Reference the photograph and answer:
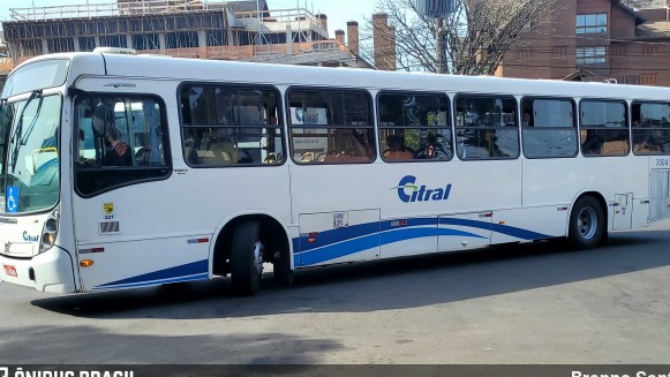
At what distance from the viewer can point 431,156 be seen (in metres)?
11.2

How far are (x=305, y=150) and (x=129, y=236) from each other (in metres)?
2.81

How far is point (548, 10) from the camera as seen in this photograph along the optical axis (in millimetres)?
37310

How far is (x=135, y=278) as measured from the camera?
833 cm

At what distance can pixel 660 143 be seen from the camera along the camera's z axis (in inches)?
576

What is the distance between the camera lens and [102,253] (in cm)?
808

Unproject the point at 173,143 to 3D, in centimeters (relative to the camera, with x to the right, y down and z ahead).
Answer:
(-204, -57, 870)

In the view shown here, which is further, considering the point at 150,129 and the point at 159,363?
the point at 150,129

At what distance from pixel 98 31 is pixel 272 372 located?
60754 millimetres

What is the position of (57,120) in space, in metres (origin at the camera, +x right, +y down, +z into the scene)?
(-3.25, -0.80, 8.04)

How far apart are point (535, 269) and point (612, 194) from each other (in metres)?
3.41

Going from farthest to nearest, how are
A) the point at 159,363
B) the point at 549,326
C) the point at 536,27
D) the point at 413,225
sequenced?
the point at 536,27 → the point at 413,225 → the point at 549,326 → the point at 159,363

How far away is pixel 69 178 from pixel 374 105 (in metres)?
4.65

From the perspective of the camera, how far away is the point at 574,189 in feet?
43.2

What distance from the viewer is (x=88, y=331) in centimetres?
755

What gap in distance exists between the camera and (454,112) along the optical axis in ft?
37.8

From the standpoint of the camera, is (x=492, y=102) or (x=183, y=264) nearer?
(x=183, y=264)

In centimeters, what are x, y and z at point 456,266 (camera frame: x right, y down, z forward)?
(211, 136, 1197)

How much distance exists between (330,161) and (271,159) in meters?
0.98

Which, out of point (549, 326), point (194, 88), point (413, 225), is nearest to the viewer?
point (549, 326)

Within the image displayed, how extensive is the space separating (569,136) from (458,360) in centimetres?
806

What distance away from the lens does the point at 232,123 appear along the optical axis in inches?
361

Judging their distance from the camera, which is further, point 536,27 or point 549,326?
point 536,27
